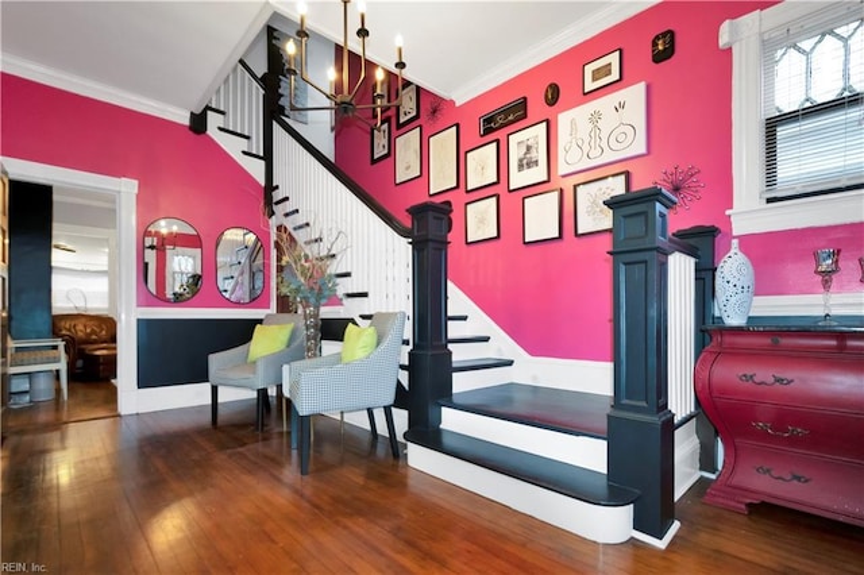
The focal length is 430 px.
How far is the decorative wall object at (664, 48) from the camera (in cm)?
280.9
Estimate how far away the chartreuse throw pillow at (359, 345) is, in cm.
291.2
